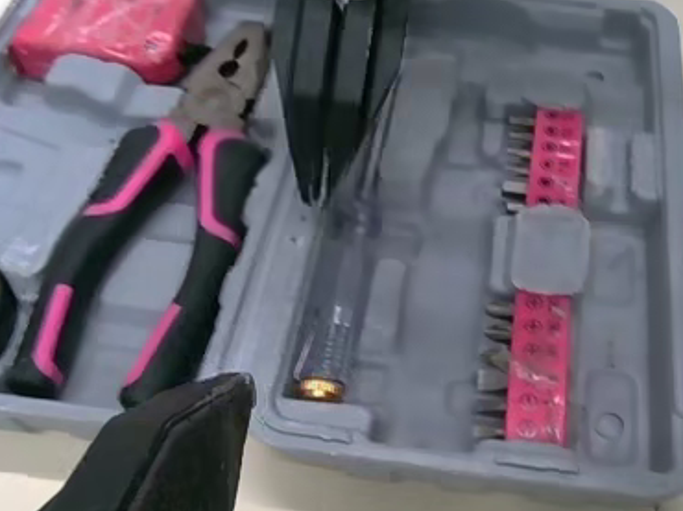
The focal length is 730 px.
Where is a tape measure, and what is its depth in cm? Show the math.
Pixel: (109, 23)
Endpoints: (28, 14), (203, 22)
Size in the image = √((203 − 28)² + (22 − 14)²) = 175 px
True size ≈ 6.0 cm
Distance from the camera = focal length × true size ÷ size in the image = 730 × 6.0 ÷ 175 = 25.0 cm
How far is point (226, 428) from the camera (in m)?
0.09
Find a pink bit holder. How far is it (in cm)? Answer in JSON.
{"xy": [539, 366], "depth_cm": 19.2}
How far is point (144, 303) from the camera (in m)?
0.21
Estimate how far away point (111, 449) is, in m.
0.07
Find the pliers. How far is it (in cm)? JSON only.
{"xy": [209, 255], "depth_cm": 20.8}
